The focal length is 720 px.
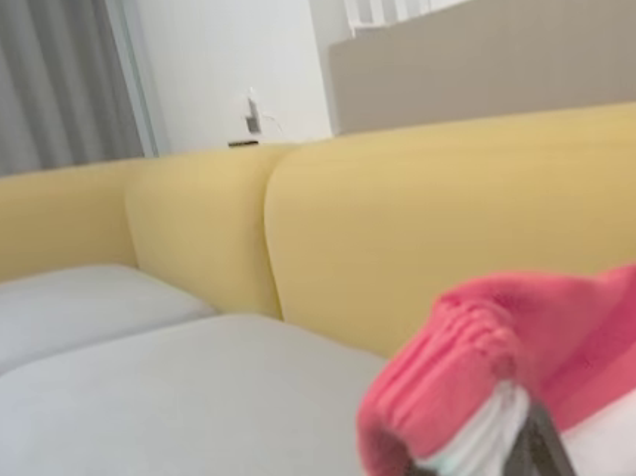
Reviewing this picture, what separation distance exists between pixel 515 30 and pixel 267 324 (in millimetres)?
698

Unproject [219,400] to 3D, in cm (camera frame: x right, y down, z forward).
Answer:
(-13.1, 21.8, 99.6)

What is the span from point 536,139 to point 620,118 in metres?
0.117

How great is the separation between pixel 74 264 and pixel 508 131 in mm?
2092

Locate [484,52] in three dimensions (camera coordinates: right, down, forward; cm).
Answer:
(30.1, -33.5, 133.8)

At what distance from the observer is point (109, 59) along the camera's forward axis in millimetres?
3586

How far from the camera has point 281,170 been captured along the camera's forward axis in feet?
5.187

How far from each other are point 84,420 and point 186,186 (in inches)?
41.26

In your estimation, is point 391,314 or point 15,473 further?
point 391,314

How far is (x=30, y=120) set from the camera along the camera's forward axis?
346.3 centimetres

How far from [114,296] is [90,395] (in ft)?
2.700

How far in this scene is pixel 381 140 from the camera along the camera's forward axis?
1258mm

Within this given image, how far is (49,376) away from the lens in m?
1.286

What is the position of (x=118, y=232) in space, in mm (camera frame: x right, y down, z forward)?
(-665, -6, 2729)

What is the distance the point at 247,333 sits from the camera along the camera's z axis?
1353mm

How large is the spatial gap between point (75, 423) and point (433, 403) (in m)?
1.021

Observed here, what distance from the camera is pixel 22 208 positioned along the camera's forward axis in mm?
2716

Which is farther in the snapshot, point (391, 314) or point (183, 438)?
point (391, 314)

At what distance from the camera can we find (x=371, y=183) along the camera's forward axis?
120.1 centimetres

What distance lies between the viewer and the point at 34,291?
225.4 cm
